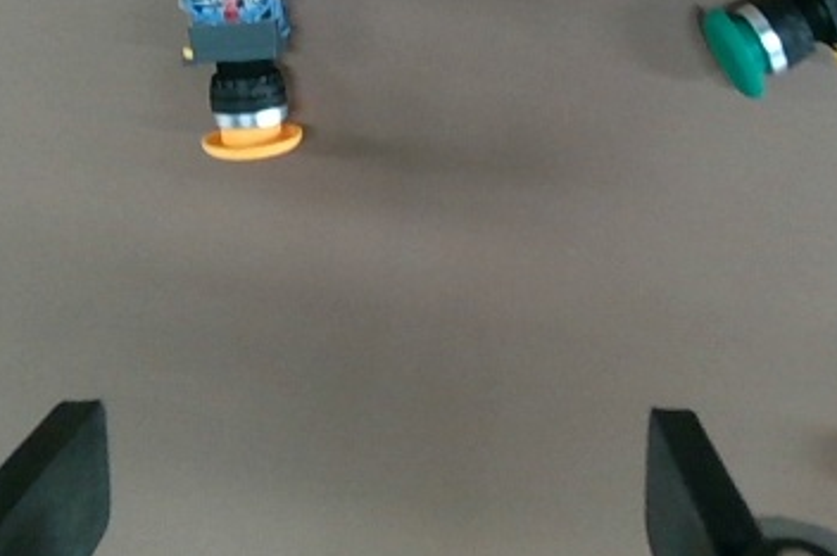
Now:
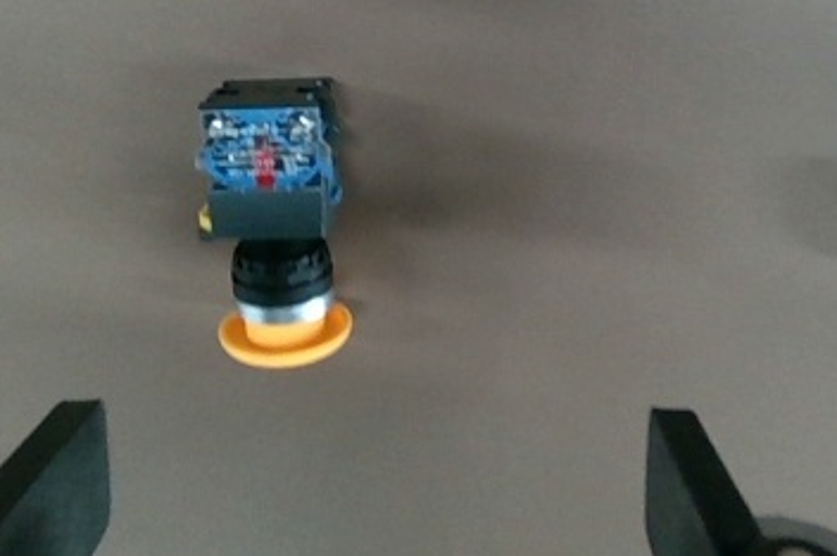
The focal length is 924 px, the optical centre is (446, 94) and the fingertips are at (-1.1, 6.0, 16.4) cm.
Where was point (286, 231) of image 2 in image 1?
[248, 54]
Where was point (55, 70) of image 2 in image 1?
out of view
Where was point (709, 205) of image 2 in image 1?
[571, 36]
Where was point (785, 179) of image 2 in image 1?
[628, 13]
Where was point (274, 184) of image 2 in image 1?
[237, 18]
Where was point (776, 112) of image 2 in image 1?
out of view
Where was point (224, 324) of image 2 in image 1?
[206, 138]
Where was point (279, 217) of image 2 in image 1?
[242, 44]
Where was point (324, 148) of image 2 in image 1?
out of view
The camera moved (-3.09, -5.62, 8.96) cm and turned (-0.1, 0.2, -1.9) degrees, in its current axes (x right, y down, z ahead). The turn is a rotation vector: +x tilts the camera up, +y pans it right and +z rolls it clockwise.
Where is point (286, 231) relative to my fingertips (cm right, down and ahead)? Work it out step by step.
In image 1: (248, 54)
Lens distortion: small
Corrected for the turn = (248, 54) rotated by (0.1, -0.2, 1.9) degrees = (246, 46)
Parallax in y = 46 - 231 = -185 px
Pixels from centre = 46 - 94 = -48 px
Depth = (focal length * move down - pixels from centre * move ahead) / parallax = (924 * (-5.62) - (-48) * 8.96) / (-185) = (-5192.88 - (-430.08)) / (-185) = -4762.8 / (-185) = 25.7 cm
Right of the camera = (x - centre x) * depth / focal length = (286 - 446) * 25.7 / 924 = -4.5 cm
Down from the camera = (y - centre y) * depth / focal length = (231 - 94) * 25.7 / 924 = 3.8 cm
From the fingertips = (right, down, depth) - fingertips = (-4.5, 3.8, 25.7) - (-1.1, 6.0, 16.4) = (-3.4, -2.2, 9.3) cm
Between the fingers? no
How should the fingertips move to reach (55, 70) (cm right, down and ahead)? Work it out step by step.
In image 1: out of view, so can't triangulate
Depth by eye: about 27.2 cm
Right of the camera = (x - centre x) * depth / focal length = (55 - 446) * 27.2 / 924 = -11.5 cm
Down from the camera = (y - centre y) * depth / focal length = (70 - 94) * 27.2 / 924 = -0.7 cm
From the fingertips = (right, down, depth) - fingertips = (-11.5, -0.7, 27.2) - (-1.1, 6.0, 16.4) = (-10.4, -6.7, 10.8) cm
Between the fingers? no
